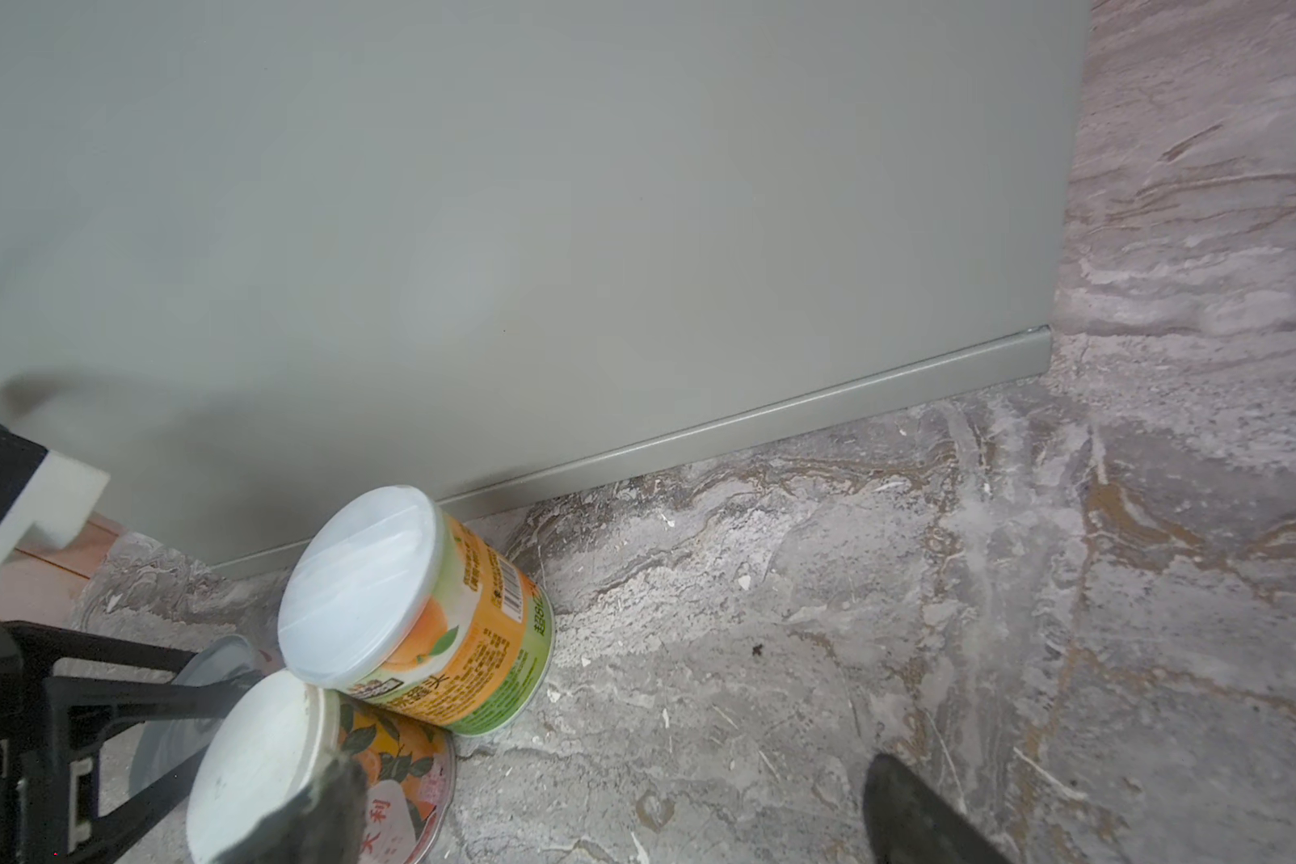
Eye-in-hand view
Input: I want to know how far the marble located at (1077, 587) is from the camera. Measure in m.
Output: About 0.167m.
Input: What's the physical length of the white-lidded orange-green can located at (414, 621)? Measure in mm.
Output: About 108mm.
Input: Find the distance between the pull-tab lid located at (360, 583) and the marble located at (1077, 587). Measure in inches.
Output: About 9.3in.
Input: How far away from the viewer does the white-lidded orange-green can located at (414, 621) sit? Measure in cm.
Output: About 18.7cm.
